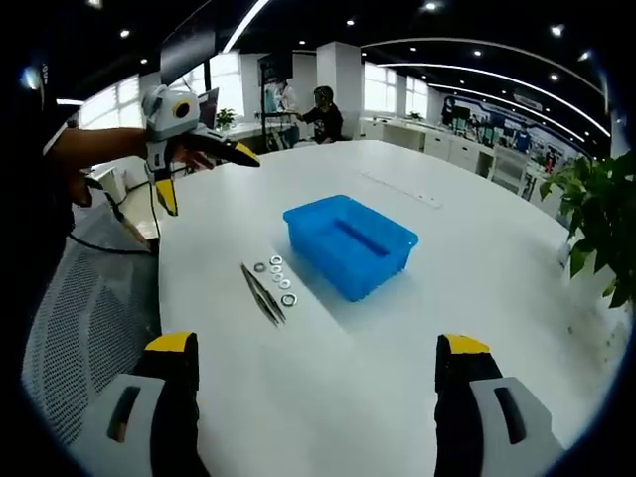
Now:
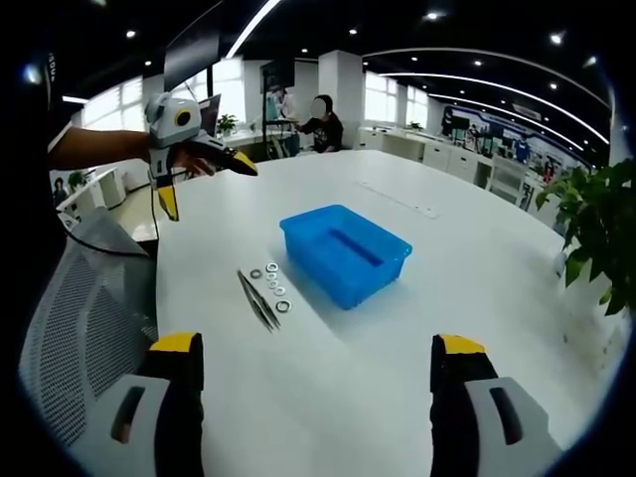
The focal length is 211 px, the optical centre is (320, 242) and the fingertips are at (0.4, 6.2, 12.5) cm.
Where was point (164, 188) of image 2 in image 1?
[162, 181]
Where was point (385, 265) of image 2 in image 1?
[391, 256]
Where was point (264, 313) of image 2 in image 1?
[270, 307]
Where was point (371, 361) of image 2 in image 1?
[378, 354]
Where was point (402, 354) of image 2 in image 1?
[409, 347]
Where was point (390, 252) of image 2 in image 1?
[396, 243]
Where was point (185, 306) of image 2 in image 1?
[188, 303]
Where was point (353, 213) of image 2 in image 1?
[357, 203]
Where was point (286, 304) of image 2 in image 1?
[292, 298]
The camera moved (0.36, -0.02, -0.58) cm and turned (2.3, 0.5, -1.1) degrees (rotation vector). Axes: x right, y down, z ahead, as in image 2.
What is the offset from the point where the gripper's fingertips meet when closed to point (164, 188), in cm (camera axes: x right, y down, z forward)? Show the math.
Same point in image 1: (162, 181)
Lens distortion: too large to triangulate
Depth ≈ 21.9 cm
Right of the camera ≈ -20.9 cm
Down from the camera ≈ -7.3 cm
Offset = (right, down, depth) − fingertips = (-20.9, -7.3, 21.9) − (0.4, 6.2, 12.5) = (-21.3, -13.5, 9.4) cm
Between the fingers? no
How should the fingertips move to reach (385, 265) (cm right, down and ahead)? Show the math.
Same point in image 1: (391, 256)
Lens distortion: small
Corrected for the turn = (391, 256) rotated by (-2.3, -0.5, 1.1) degrees = (389, 266)
Parallax in x = 389 − 385 = 4 px, too small to triangulate
Depth ≈ 23.9 cm
Right of the camera ≈ 7.7 cm
Down from the camera ≈ 2.7 cm
Offset = (right, down, depth) − fingertips = (7.7, 2.7, 23.9) − (0.4, 6.2, 12.5) = (7.3, -3.5, 11.4) cm
Between the fingers? no
